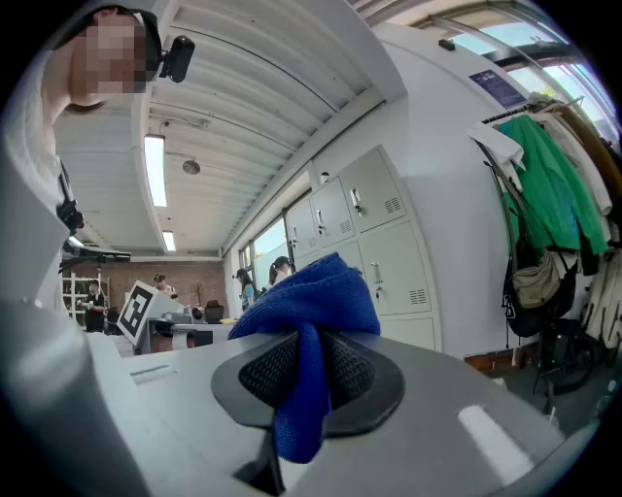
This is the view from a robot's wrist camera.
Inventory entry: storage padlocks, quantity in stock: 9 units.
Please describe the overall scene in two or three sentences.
A gripper holds a piece of blue fabric above a pale surface in a bright indoor room. Grey lockers stand against a white wall, and garments and bags hang on a rack to the right. A person wearing a dark cap is close to the camera on the left, and other people are visible in the background.

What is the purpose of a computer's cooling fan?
A cooling fan moves air through a computer to carry heat away from its components.

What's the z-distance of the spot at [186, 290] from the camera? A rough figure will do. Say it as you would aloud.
three hundred sixty-two centimetres

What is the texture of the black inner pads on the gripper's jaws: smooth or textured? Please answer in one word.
Textured.

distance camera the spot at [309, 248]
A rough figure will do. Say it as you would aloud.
one hundred eight centimetres

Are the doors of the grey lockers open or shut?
They are shut.

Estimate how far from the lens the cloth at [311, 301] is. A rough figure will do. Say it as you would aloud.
ten centimetres

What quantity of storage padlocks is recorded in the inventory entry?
The inventory entry records 9 units of storage padlocks.

